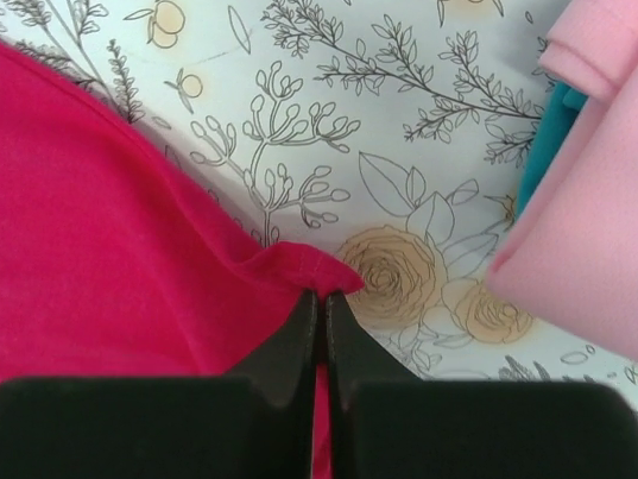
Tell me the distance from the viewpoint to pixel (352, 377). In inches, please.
3.1
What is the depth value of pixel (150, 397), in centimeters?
3.3
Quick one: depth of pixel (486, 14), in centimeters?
13.1
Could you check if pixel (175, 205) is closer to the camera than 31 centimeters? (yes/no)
Yes.
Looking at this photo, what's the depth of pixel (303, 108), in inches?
5.7
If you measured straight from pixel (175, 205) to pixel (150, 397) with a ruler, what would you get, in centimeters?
12.7
